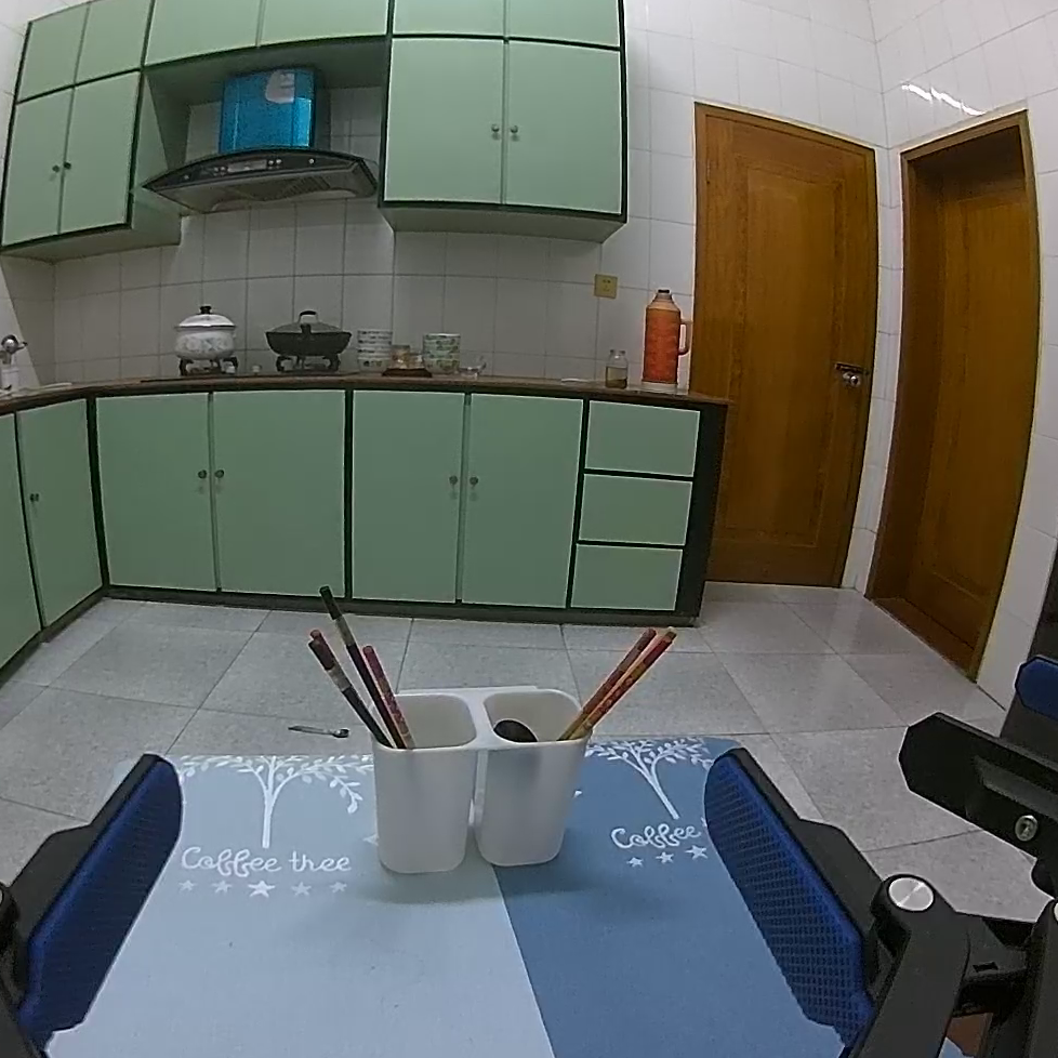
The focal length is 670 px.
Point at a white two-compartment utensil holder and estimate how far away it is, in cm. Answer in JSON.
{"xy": [427, 785], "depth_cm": 43.0}
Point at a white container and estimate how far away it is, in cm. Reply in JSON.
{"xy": [529, 780], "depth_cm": 43.9}
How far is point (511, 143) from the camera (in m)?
1.809
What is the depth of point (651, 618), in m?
2.193
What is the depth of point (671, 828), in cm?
51.3
